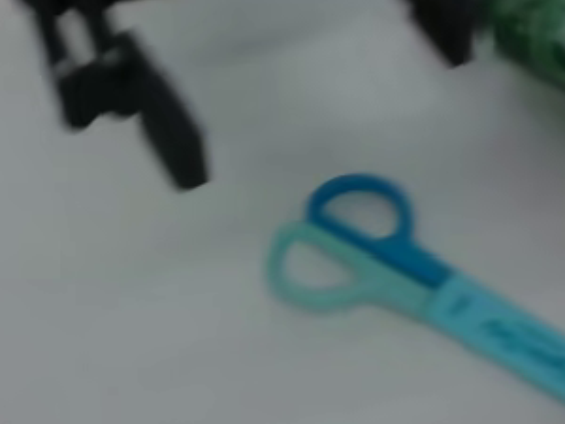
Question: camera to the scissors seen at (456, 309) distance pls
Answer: ~32.9cm

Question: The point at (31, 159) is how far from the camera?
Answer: ~40.6cm

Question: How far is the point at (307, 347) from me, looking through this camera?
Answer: ~33.9cm

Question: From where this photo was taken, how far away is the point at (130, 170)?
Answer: ~39.4cm

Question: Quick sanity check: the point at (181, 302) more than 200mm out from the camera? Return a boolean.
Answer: true

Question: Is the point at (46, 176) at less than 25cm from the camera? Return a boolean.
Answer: false

